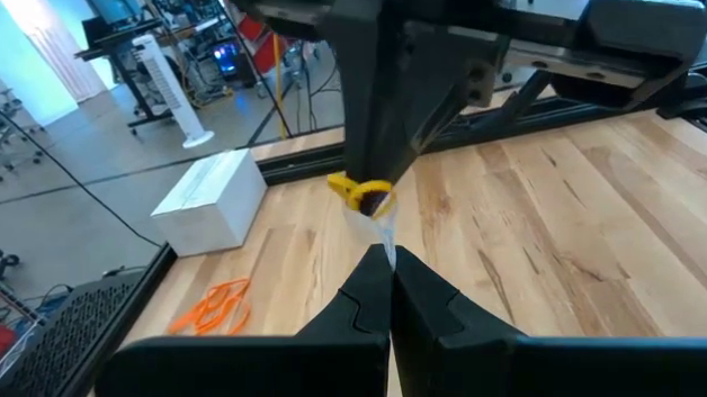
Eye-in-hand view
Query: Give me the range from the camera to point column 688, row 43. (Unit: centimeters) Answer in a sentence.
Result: The range from the camera to point column 688, row 43 is 10.7 centimeters.
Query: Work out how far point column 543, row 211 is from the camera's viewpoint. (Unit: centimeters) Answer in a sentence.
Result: Point column 543, row 211 has a depth from the camera of 40.8 centimeters.
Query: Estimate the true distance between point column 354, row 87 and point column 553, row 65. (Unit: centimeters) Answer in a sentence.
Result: Measured point to point, point column 354, row 87 and point column 553, row 65 are 7.8 centimeters apart.
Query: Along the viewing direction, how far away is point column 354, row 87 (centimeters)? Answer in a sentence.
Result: The z-distance from the camera to point column 354, row 87 is 14.6 centimeters.
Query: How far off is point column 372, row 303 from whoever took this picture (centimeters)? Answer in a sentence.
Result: In this image, the depth of point column 372, row 303 is roughly 6.9 centimeters.
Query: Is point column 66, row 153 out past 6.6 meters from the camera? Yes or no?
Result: No
